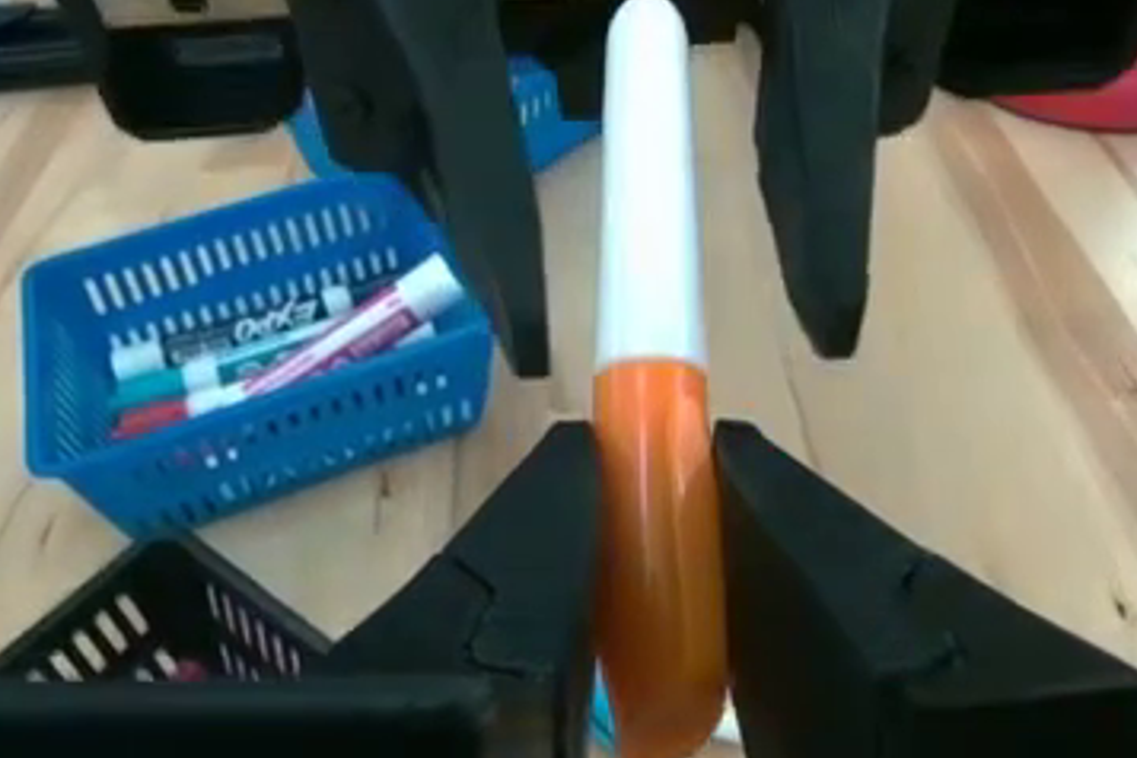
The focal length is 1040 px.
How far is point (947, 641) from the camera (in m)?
0.06
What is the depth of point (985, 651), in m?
0.06
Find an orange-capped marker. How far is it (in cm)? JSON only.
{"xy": [660, 625], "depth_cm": 9.1}
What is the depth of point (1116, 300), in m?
0.40
